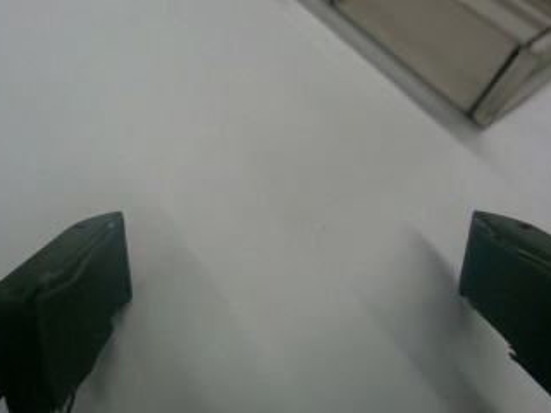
What depth would a depth sensor at the camera report for the spot at pixel [95, 338]? In centimeters, please.
7.2 cm
What distance separates the drawer tray at pixel [450, 43] from the spot at pixel [541, 293]? In centimeters, please.
8.9 cm
hey which is further back, the spot at pixel [278, 372] or the drawer tray at pixel [450, 43]
the drawer tray at pixel [450, 43]
